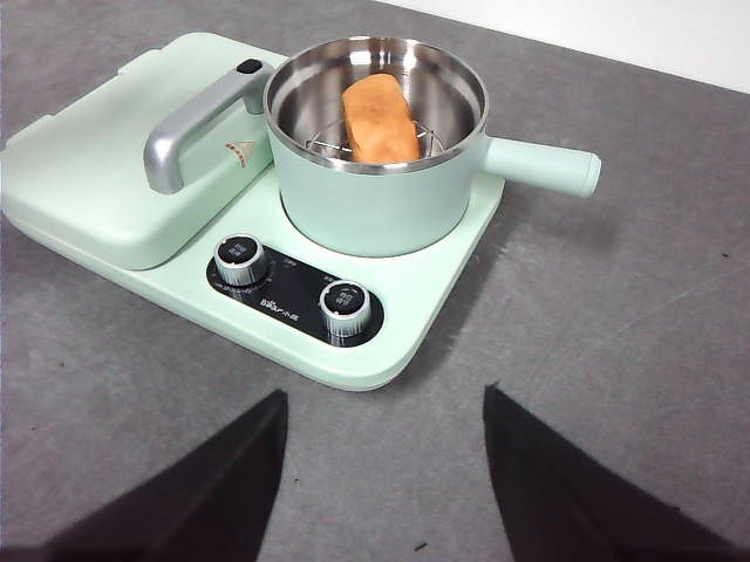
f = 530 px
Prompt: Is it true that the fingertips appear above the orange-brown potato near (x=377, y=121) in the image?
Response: no

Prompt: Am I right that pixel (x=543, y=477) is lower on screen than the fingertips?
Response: yes

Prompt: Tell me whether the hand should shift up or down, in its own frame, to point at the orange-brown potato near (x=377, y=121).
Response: up

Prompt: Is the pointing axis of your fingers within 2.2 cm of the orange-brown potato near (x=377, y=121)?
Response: no

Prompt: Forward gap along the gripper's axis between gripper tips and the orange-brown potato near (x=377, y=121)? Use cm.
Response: 27.1 cm

